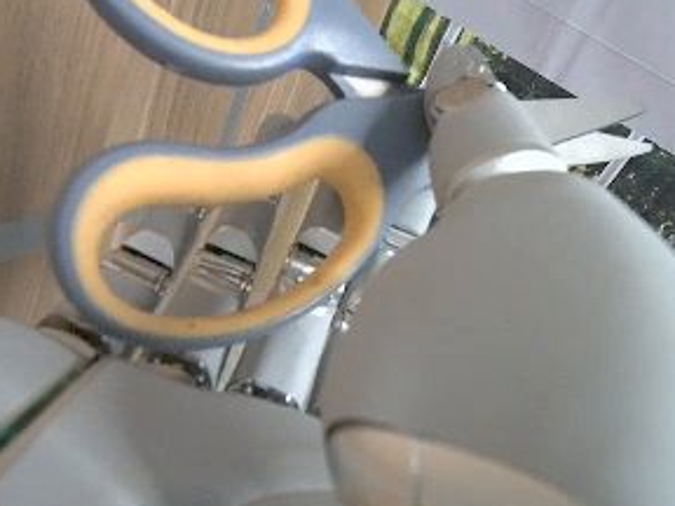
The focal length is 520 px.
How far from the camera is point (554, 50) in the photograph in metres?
0.51

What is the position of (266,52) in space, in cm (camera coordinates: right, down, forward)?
(-1.5, -3.8, 10.8)

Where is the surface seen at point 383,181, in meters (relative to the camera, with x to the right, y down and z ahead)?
(0.010, -0.015, 0.118)

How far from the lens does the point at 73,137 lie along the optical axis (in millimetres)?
232

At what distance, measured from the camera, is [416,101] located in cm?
12.2

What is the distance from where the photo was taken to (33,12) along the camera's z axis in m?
0.19

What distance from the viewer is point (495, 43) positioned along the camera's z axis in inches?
20.62

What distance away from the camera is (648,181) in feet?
1.66

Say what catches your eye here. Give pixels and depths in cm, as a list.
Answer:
- scissors (359,130): 11.5 cm

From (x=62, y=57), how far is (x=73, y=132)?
34mm

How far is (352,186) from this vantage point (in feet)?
0.38

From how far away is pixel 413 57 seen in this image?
0.56 m
